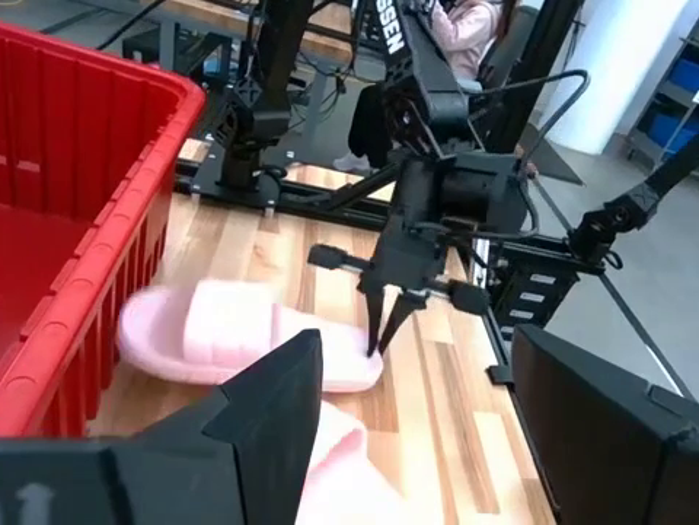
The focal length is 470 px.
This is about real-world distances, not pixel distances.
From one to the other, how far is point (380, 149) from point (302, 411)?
2515 millimetres

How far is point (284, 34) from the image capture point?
576 millimetres

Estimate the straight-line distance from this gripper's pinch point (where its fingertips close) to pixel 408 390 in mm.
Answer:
423

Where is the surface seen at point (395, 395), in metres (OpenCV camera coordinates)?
(0.050, 0.143, 0.501)

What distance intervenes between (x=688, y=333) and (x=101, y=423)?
304.8cm

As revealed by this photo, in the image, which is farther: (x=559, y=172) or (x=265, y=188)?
(x=559, y=172)

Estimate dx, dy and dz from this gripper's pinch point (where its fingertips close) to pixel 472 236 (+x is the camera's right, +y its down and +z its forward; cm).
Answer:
(9.7, -4.4, 32.2)

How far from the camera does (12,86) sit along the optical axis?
0.498m

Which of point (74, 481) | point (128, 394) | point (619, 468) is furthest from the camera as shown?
point (128, 394)

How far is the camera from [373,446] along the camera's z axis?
0.444 metres

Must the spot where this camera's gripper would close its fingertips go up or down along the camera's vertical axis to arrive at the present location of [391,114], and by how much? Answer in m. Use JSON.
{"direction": "up", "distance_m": 0.162}

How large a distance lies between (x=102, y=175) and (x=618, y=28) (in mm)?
5081

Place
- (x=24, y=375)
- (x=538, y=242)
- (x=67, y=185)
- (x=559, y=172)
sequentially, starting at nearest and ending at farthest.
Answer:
1. (x=24, y=375)
2. (x=67, y=185)
3. (x=538, y=242)
4. (x=559, y=172)

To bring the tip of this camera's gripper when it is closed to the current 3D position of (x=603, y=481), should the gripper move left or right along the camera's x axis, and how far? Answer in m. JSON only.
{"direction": "right", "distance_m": 0.022}

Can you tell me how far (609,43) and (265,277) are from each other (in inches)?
196.65

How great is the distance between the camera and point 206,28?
1.719m

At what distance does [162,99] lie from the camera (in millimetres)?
508

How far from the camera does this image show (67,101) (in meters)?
0.509

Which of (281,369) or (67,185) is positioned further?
(67,185)

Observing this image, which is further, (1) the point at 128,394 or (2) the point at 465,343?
(2) the point at 465,343

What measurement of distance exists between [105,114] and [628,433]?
0.572m

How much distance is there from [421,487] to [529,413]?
0.372 metres

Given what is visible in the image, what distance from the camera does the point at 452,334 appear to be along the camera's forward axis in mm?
606

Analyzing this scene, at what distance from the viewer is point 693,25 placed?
4394 millimetres

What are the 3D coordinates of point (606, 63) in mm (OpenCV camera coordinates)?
(2494, -1930, 4411)

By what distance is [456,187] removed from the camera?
425 mm

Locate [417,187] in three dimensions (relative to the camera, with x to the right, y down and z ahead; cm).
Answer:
(6.6, -7.3, 45.6)
